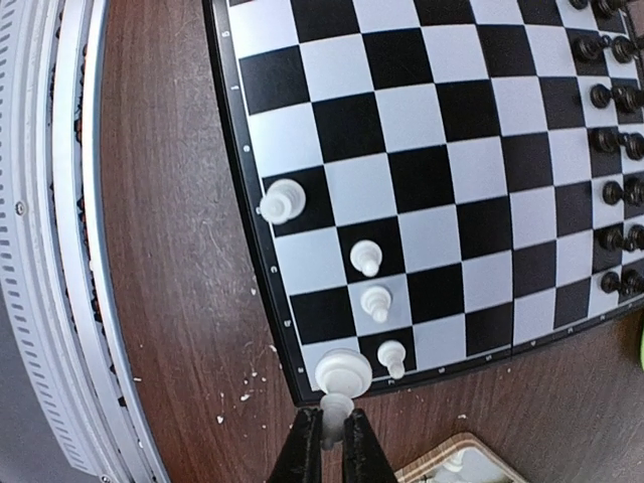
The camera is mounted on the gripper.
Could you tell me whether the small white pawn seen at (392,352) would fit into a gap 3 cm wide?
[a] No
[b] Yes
[b]
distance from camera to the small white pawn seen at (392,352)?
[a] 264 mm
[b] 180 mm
[b]
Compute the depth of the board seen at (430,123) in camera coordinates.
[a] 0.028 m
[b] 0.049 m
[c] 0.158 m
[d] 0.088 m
[c]
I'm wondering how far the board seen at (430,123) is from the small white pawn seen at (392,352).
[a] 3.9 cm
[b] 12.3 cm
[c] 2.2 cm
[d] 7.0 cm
[b]
